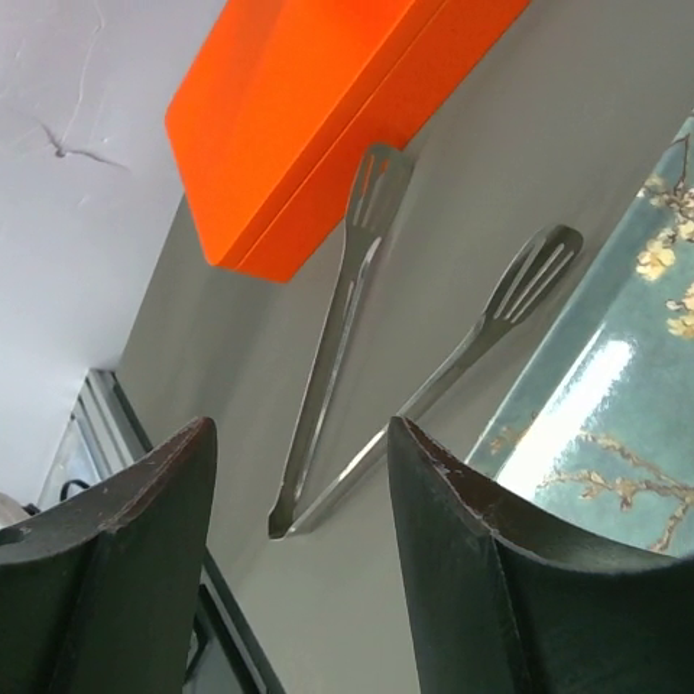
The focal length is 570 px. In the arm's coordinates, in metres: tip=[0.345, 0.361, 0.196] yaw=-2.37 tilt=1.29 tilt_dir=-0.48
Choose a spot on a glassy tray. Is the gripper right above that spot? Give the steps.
Glassy tray: pixel (662, 346)
Going straight down, the gripper lands at: (575, 466)
Error right in the picture ≈ 0.046 m
Error up in the picture ≈ 0.049 m
Picture right, in the arm's axes = (cos(yaw), sin(yaw)) = (cos(-2.37), sin(-2.37)) = (-0.717, -0.697)
Picture up, in the arm's axes = (-sin(yaw), cos(yaw)) = (0.697, -0.717)
Move = error right × picture right + error up × picture up = 0.046 × (-0.717, -0.697) + 0.049 × (0.697, -0.717) = (0.001, -0.067) m
Goal = tip + move = (0.345, 0.361) + (0.001, -0.067) = (0.346, 0.294) m
Length of the move = √(0.001² + (-0.067)²) = 0.067 m
Lined up (within 0.02 m)? 0.067 ≥ 0.02, so no
